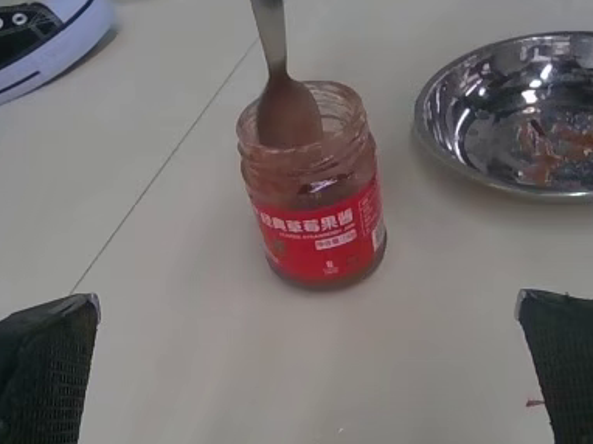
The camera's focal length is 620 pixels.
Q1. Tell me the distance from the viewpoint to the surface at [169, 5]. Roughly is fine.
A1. 57 cm.

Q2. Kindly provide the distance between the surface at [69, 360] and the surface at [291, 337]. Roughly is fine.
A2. 19 cm.

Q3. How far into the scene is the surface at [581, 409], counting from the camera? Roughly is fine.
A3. 8 cm.

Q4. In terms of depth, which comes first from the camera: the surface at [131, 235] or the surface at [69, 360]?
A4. The surface at [69, 360].

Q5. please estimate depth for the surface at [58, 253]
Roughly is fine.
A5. 34 cm.

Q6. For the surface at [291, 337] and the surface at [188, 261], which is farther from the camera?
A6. The surface at [188, 261].

